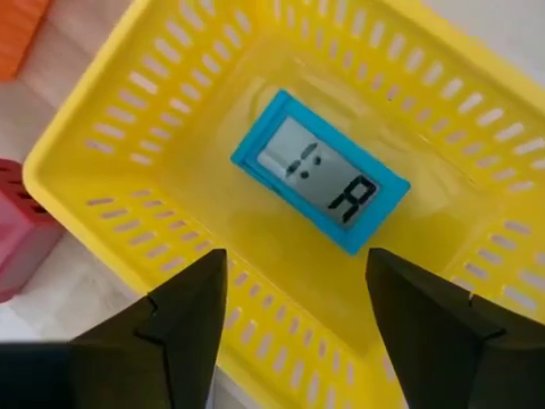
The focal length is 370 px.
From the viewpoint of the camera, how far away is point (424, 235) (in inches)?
5.91

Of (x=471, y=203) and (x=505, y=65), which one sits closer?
(x=505, y=65)

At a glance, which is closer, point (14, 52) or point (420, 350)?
point (420, 350)

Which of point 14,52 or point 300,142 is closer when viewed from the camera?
point 300,142

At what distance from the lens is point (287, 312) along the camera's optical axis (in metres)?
0.15

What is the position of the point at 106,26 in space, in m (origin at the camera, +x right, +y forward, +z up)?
(-0.079, 0.173, 0.085)

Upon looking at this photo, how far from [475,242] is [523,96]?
66 mm

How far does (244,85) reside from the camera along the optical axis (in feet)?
0.52

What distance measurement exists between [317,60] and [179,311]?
0.12 meters

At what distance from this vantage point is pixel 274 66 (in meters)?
0.16

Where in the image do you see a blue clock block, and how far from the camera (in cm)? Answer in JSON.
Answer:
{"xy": [319, 172], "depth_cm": 14.4}

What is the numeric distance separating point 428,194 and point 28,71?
19.8cm

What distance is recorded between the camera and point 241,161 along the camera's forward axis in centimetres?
14.8

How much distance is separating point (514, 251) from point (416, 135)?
0.05 metres

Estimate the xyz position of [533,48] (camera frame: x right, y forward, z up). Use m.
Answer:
(0.101, 0.143, 0.061)

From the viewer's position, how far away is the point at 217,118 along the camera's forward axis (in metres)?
0.16

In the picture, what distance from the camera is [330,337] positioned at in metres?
0.15

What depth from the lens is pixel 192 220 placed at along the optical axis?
0.534 ft
